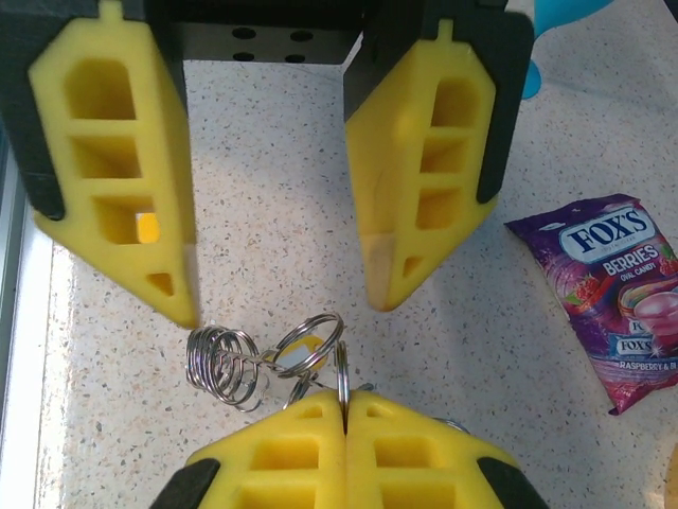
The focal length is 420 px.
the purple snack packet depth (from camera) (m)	0.327
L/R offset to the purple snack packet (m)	0.209 right
